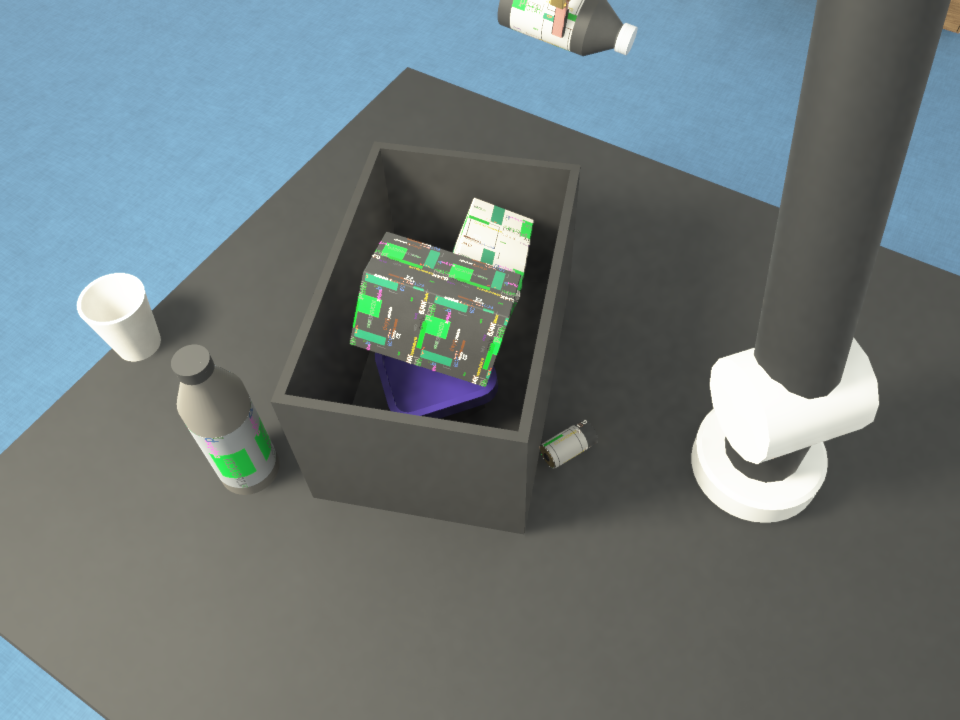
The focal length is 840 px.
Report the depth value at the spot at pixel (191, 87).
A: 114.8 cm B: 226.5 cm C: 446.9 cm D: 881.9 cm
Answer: B
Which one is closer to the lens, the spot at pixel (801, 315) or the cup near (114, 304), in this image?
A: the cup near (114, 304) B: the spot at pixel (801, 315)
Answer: B
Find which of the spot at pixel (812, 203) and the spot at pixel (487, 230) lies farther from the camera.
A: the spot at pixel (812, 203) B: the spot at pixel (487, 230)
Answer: B
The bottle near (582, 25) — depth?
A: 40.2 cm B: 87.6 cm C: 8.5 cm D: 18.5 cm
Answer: B
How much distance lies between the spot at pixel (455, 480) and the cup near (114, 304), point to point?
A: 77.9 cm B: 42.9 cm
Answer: B
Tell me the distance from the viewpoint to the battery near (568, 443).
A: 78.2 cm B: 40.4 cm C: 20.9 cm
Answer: A
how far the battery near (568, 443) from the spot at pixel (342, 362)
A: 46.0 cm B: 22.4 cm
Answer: B
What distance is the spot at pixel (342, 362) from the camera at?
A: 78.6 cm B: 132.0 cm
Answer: A
